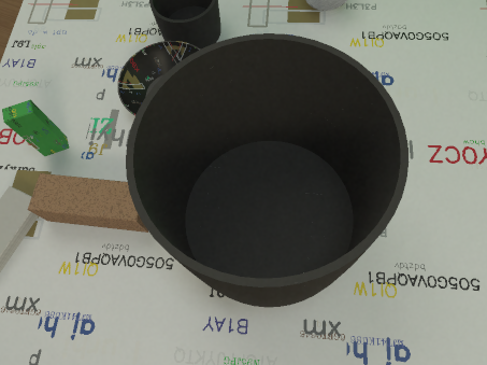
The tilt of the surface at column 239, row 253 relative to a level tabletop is 0 degrees.
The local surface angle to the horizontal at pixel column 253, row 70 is 90 degrees.
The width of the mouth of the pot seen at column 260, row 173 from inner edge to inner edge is 16.4 centimeters.
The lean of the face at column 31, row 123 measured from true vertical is 0 degrees.
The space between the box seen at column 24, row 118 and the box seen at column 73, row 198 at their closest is 4.1 centimeters.
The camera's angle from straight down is 23 degrees.
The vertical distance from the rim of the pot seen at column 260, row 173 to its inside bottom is 14.1 centimeters.
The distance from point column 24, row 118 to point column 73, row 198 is 8.6 centimeters.
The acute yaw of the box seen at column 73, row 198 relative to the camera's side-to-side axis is 8 degrees.
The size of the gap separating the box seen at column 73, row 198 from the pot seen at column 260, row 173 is 2.8 centimeters.
